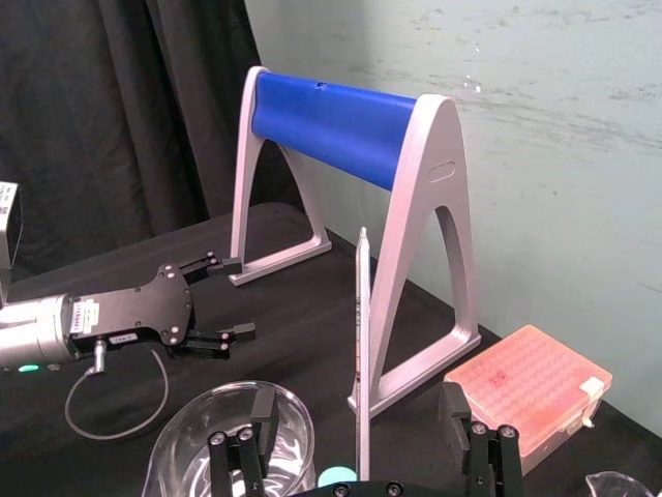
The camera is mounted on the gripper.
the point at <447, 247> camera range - 0.370 meters
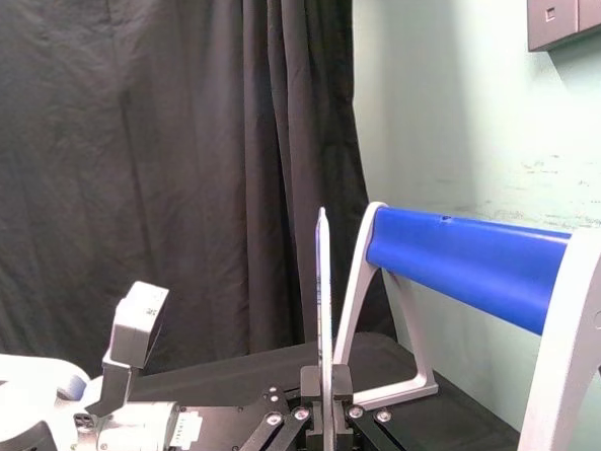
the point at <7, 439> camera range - 0.282 meters
